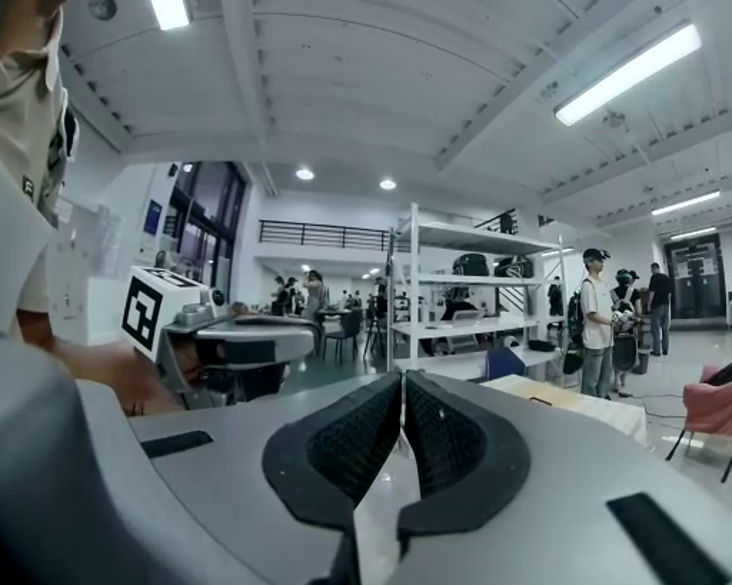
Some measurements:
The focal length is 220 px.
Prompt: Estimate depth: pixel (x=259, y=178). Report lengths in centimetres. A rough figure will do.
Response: Estimated at 637 centimetres.

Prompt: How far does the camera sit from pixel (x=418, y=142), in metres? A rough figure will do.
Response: About 1.94 metres from the camera.

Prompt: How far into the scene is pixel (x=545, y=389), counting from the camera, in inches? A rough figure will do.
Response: The depth is 35 inches.

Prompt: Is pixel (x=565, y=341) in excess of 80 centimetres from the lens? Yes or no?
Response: yes

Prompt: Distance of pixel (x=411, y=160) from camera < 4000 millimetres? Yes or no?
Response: yes

